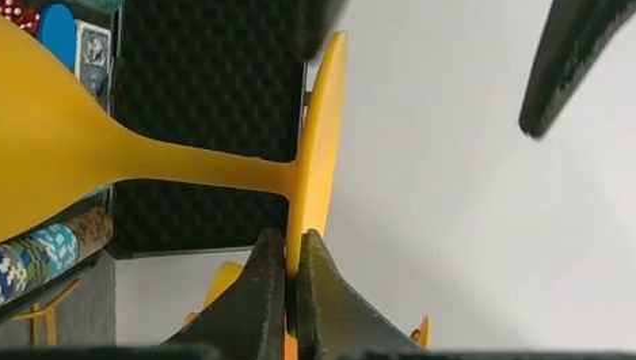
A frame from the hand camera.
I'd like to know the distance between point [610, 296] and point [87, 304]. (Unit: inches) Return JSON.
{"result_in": 24.7}
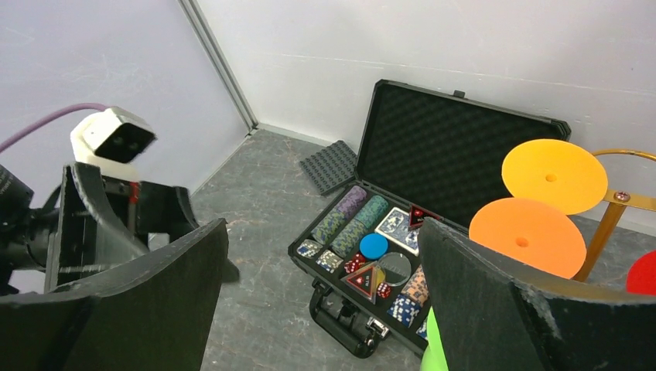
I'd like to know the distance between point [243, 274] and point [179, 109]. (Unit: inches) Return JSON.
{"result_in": 19.0}
